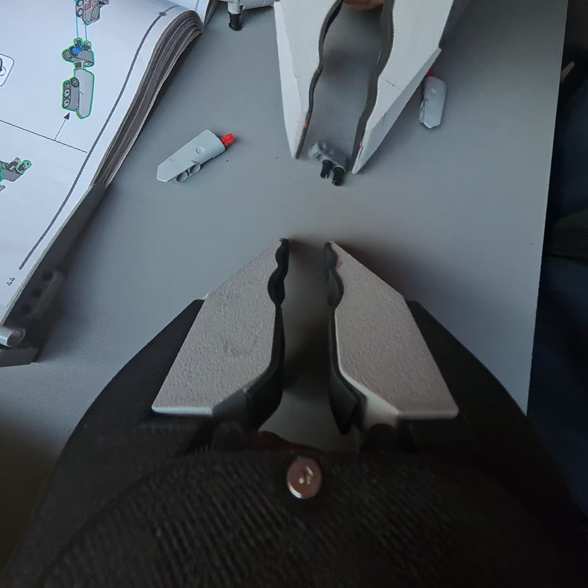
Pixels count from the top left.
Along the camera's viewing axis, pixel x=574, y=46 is 29.1cm out.
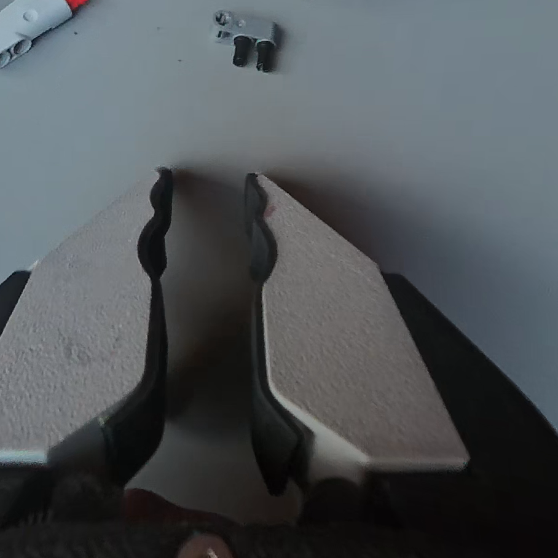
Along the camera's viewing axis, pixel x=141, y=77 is 15.1cm out.
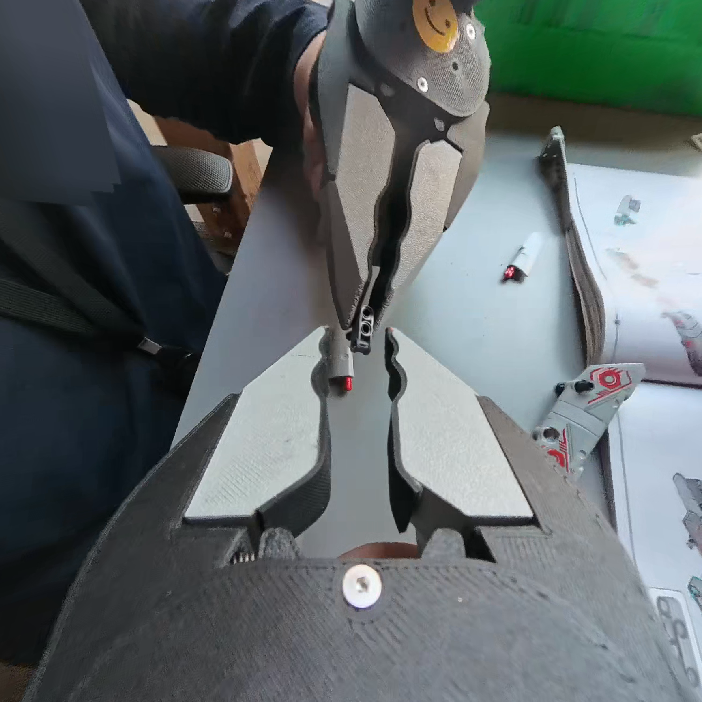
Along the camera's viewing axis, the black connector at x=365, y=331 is 15.7cm out.
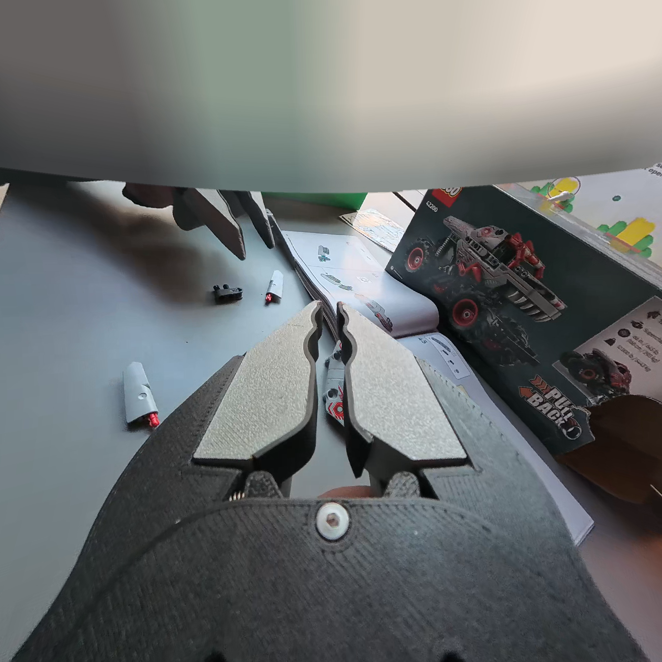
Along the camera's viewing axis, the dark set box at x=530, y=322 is 23.8cm out.
